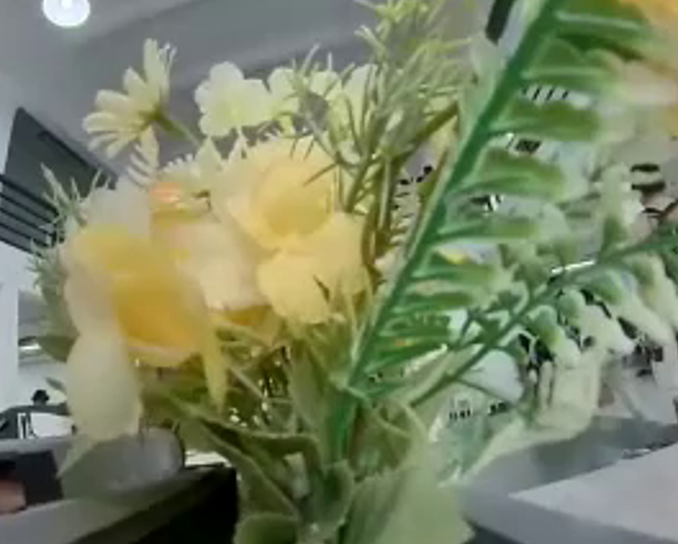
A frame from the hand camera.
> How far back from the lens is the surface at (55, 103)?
Around 4.52 meters.
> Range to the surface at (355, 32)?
Around 5.33 meters.
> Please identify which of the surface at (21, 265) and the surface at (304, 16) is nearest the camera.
The surface at (21, 265).
